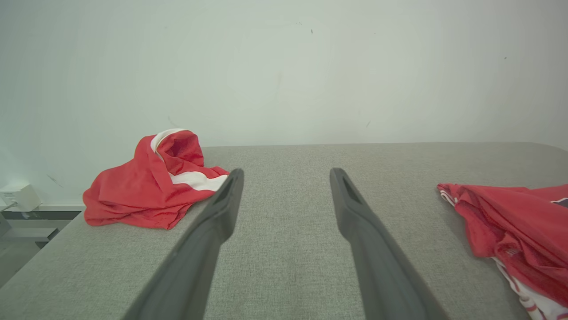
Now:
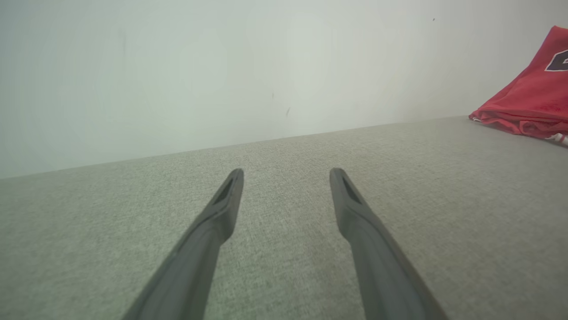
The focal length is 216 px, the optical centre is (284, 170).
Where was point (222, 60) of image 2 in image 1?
[333, 95]
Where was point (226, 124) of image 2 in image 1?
[327, 134]
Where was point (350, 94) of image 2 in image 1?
[421, 122]
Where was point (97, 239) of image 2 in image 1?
[298, 172]
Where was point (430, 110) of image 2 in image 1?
[501, 141]
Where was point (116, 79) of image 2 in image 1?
[274, 103]
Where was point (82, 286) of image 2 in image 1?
[300, 182]
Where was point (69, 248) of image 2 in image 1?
[290, 173]
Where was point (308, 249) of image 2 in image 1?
[372, 186]
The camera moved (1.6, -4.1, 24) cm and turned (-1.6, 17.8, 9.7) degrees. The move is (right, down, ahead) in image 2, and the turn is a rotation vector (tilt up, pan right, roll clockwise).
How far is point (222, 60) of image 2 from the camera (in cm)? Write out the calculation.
Match in image 1: (333, 95)
Lens distortion: small
With the camera's turn undone = (333, 95) rotated by (1.6, -17.8, -9.7) degrees = (252, 88)
Disparity in x = 252 - 222 = 30 px
Pixels from centre = 252 - 284 = -32 px
Depth = (focal length × move right - pixels from centre × move ahead) / disparity = (216 × 1.6 - (-32) × 24) / 30 = (345.6 - (-768)) / 30 = 1113.6 / 30 = 37.1 cm
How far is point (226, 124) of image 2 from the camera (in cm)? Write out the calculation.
Match in image 1: (327, 134)
Lens distortion: small
With the camera's turn undone = (327, 134) rotated by (1.6, -17.8, -9.7) degrees = (252, 127)
Disparity in x = 252 - 226 = 26 px
Pixels from centre = 252 - 284 = -32 px
Depth = (focal length × move right - pixels from centre × move ahead) / disparity = (216 × 1.6 - (-32) × 24) / 26 = (345.6 - (-768)) / 26 = 1113.6 / 26 = 42.8 cm
